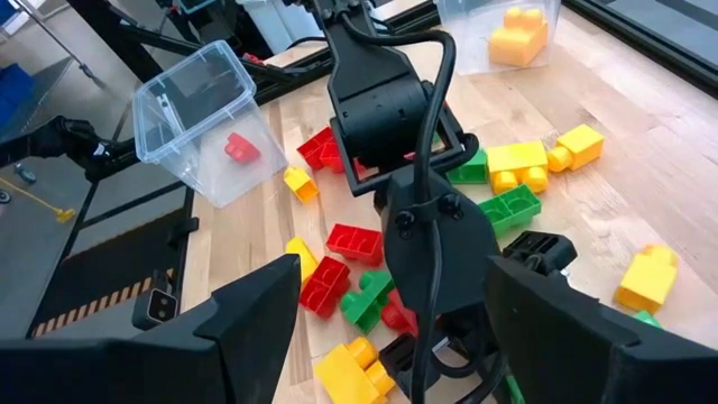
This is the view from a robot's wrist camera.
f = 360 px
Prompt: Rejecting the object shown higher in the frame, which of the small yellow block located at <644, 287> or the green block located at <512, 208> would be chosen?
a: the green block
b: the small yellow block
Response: b

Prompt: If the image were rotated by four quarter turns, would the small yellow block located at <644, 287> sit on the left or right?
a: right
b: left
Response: a

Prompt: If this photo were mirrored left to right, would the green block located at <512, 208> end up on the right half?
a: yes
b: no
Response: b

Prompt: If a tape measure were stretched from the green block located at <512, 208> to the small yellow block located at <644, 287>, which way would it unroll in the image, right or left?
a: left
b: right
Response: b

